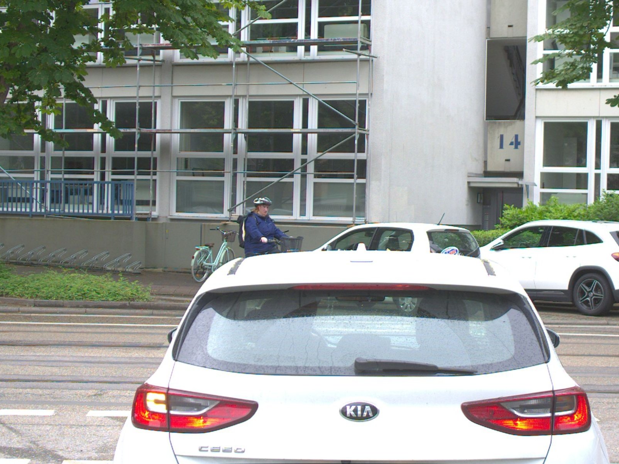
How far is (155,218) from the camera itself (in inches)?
1282

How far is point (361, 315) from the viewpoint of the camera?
448 cm

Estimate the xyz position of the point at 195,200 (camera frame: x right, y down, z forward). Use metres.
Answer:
(-2.80, -0.77, 32.55)

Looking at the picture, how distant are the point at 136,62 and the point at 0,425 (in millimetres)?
18172

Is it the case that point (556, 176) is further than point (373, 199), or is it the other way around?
point (556, 176)

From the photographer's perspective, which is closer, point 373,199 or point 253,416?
point 253,416

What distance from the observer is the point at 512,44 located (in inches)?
1519

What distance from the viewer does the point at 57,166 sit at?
32487 mm

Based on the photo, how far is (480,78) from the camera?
3567 cm

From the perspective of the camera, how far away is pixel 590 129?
40.2 m

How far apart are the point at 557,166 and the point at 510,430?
3200cm

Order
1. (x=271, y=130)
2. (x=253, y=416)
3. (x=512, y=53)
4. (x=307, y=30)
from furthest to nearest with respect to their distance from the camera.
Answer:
(x=512, y=53)
(x=307, y=30)
(x=271, y=130)
(x=253, y=416)

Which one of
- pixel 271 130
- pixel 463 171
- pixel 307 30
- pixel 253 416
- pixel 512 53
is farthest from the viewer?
pixel 512 53

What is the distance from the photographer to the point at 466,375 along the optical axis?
4303mm

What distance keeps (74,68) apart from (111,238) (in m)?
8.84

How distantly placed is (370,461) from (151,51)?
28101 millimetres

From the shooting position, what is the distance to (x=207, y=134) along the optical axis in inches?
1310

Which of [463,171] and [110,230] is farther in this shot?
[463,171]

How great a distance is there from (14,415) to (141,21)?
1797 centimetres

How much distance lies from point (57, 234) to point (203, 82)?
5042 mm

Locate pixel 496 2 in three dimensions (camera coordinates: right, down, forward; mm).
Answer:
(5190, -6343, 36752)

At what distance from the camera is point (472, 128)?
115 feet

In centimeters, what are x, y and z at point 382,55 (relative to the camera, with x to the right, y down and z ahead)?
(165, -397, 2992)
